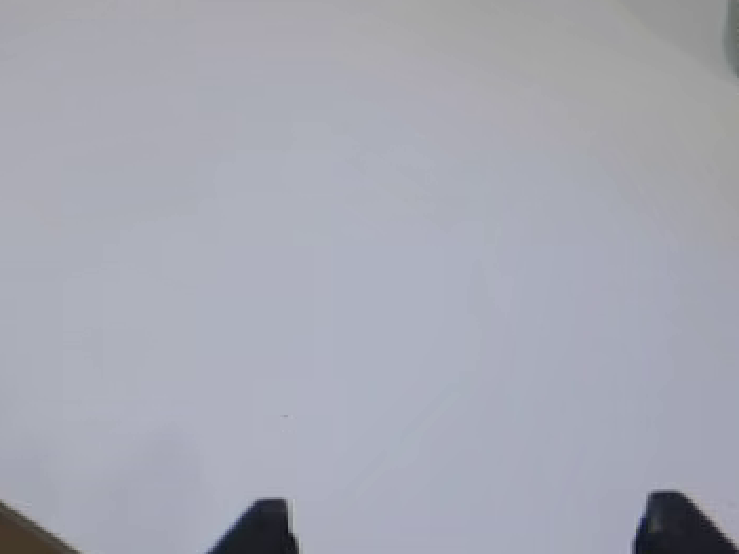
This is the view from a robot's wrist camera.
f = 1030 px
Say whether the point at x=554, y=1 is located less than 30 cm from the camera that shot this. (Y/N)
N
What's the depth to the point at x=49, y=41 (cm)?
around 55.4 cm
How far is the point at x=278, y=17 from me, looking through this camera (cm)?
around 55.8 cm
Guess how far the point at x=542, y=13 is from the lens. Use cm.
around 55.0 cm
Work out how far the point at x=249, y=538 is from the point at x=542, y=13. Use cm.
around 48.6 cm
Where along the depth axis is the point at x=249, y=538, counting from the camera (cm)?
around 10.5 cm
